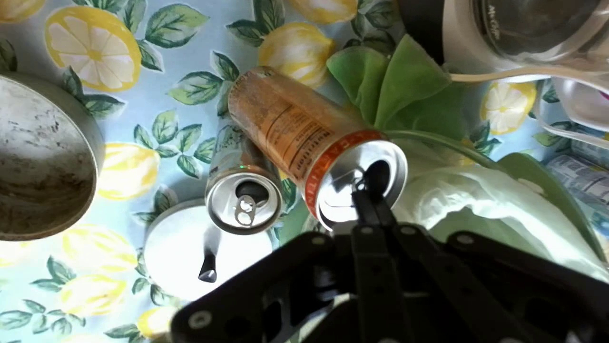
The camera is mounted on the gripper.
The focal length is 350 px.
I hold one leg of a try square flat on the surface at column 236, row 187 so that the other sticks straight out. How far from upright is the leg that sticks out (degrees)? About 15 degrees.
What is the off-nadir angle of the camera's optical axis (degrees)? About 29 degrees.
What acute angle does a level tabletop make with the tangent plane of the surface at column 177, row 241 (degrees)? About 3 degrees.
